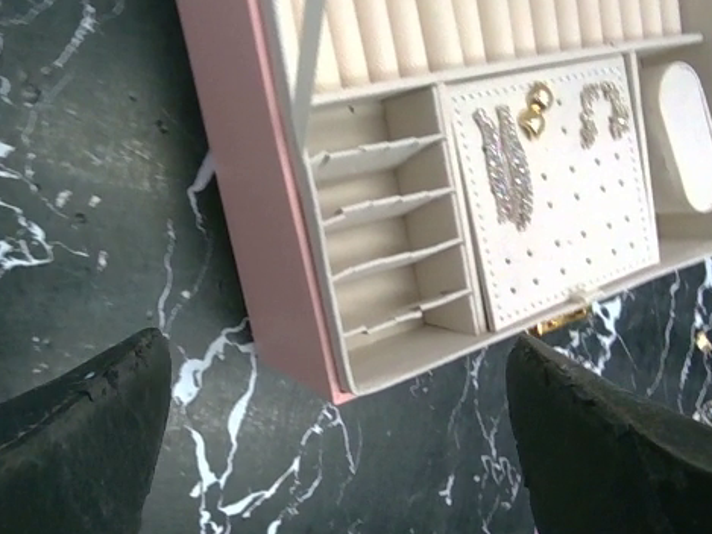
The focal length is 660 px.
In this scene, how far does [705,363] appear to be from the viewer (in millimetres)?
460

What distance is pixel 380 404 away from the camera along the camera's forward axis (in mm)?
333

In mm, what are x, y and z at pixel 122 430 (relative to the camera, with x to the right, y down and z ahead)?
(-42, 29, 116)

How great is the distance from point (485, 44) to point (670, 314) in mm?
265

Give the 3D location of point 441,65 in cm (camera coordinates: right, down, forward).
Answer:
(3.2, -7.6, 24.9)

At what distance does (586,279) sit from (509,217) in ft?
0.168

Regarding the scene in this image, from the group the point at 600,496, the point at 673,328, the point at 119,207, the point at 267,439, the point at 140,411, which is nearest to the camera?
the point at 600,496

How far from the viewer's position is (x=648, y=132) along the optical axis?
0.975 ft

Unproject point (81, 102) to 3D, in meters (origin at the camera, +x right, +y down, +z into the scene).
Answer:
(-0.107, -0.064, 0.254)

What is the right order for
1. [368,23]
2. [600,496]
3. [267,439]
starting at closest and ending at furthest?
[600,496]
[368,23]
[267,439]

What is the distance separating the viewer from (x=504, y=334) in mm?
254

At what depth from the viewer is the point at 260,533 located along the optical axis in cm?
30.6

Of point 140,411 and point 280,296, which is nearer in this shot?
point 140,411

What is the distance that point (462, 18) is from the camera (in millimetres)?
255

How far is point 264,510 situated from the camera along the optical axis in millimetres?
306

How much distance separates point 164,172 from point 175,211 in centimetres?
1.7

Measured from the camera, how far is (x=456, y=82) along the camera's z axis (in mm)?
247

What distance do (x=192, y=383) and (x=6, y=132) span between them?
124mm

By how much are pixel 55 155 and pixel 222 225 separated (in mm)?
72

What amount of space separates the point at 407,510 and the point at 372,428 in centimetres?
5.3

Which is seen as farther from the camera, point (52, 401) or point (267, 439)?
point (267, 439)

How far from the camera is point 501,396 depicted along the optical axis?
14.62 inches

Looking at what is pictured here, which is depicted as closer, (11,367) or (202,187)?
(11,367)
